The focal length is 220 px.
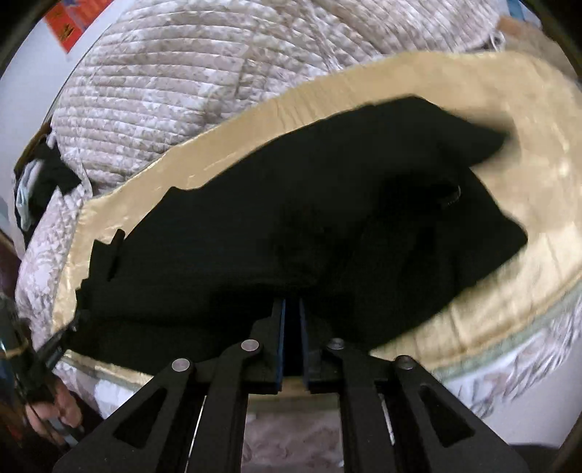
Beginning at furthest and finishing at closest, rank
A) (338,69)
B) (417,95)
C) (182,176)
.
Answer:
1. (338,69)
2. (182,176)
3. (417,95)

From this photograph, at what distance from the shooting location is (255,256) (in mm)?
160

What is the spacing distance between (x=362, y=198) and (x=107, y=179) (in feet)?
2.320

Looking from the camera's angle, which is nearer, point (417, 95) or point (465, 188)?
point (465, 188)

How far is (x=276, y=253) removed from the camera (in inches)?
6.17

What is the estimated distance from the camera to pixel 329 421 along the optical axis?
9.3 centimetres

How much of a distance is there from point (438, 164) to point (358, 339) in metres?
0.135

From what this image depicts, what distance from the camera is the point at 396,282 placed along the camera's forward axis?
0.393 feet

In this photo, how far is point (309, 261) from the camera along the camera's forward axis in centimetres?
14.4

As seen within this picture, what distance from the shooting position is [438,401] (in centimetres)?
4.4

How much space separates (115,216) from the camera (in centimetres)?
39.9

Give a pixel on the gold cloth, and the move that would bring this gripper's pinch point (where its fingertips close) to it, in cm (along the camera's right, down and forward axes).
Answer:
(473, 327), offset (10.4, 1.1, -4.0)

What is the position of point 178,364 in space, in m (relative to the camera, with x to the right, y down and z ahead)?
(-0.039, 0.042, 0.063)

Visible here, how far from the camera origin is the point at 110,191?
481 millimetres

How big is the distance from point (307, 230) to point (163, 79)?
0.524m

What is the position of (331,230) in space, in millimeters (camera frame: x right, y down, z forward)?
(28, -9, 149)

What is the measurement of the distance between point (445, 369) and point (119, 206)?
2.022ft

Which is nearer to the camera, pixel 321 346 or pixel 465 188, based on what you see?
pixel 321 346
